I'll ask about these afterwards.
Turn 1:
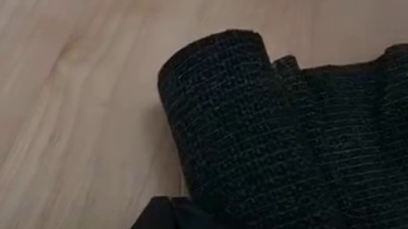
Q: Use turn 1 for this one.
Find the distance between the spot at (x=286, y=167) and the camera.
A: 0.12 m
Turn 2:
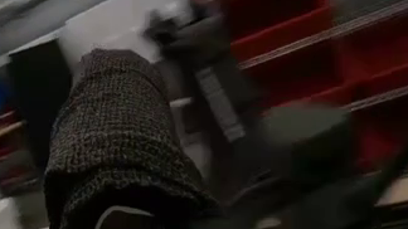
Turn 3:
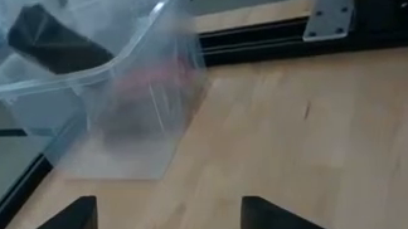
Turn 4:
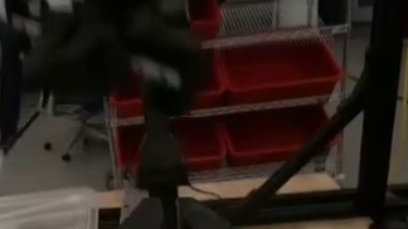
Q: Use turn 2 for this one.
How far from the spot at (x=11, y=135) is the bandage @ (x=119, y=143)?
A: 4.51 m
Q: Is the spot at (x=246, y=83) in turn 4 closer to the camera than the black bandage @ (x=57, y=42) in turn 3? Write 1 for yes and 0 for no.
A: 0
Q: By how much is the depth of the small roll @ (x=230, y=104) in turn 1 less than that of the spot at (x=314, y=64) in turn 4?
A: 2.15 m
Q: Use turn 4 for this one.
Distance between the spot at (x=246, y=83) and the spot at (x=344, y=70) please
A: 0.48 m
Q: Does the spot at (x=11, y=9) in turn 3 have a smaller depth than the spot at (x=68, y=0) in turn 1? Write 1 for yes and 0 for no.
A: 0
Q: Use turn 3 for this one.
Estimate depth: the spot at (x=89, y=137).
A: 0.42 m
